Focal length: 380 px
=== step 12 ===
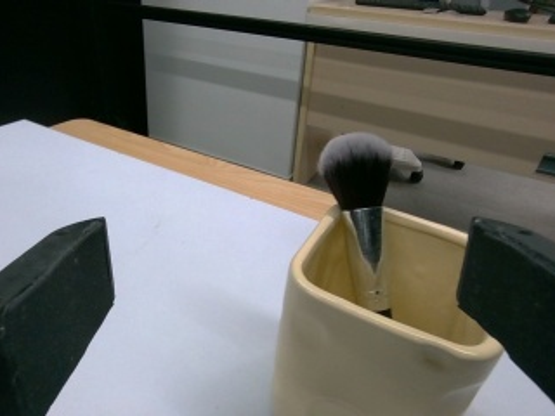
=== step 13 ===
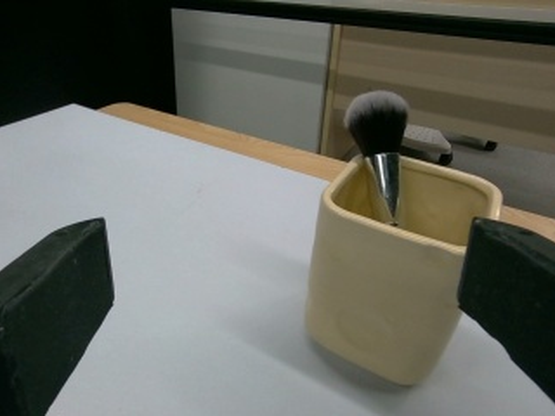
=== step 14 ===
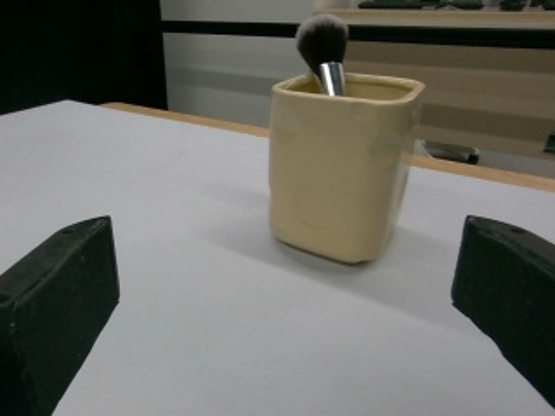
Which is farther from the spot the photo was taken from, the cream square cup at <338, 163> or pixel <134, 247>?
pixel <134, 247>
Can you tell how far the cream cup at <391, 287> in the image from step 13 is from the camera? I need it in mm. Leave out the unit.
185
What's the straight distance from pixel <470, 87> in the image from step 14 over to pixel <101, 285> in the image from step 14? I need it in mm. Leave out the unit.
1437
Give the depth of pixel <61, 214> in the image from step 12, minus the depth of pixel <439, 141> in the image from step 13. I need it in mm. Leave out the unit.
-1474
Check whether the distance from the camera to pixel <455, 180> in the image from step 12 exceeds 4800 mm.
no
